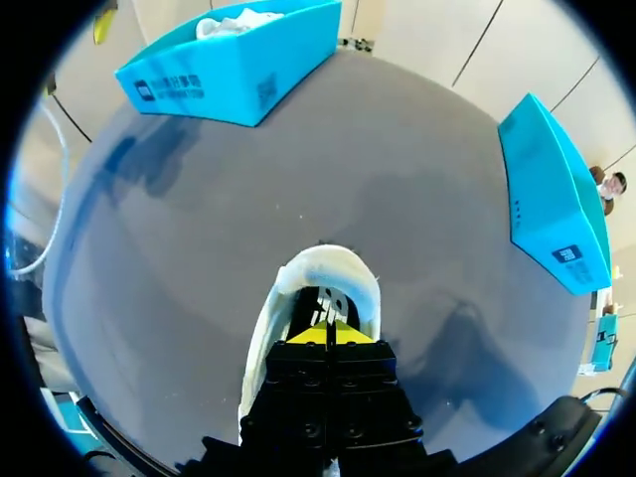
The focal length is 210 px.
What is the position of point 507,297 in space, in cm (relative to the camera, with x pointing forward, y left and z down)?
(21.2, -24.9, 7.6)

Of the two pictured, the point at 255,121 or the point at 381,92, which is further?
the point at 381,92

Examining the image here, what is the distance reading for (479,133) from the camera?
291 mm

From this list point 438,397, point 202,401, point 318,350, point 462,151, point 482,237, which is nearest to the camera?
point 318,350

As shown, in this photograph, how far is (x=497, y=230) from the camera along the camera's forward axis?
23.6cm

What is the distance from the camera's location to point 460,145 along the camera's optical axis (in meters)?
0.270

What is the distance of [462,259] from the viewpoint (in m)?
0.218

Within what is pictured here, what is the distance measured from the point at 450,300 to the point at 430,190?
136 millimetres

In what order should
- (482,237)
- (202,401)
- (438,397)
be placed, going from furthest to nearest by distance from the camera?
(482,237)
(438,397)
(202,401)

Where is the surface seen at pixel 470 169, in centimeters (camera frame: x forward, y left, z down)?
(25.8, -21.5, -11.6)

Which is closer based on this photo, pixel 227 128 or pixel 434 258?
pixel 434 258

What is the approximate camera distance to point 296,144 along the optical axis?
0.235m

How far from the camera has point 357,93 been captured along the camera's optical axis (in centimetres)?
27.5

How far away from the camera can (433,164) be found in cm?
24.9

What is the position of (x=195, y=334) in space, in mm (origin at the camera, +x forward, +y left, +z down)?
(169, 143, 94)

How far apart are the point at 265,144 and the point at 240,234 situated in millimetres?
119

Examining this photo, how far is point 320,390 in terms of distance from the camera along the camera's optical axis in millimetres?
61

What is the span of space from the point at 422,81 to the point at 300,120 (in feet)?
1.006

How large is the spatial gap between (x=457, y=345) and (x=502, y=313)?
0.092m

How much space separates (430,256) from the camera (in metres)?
0.215

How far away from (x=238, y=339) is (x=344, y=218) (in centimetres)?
16.4

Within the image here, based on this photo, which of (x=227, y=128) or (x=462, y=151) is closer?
(x=227, y=128)

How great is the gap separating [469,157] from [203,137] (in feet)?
1.345
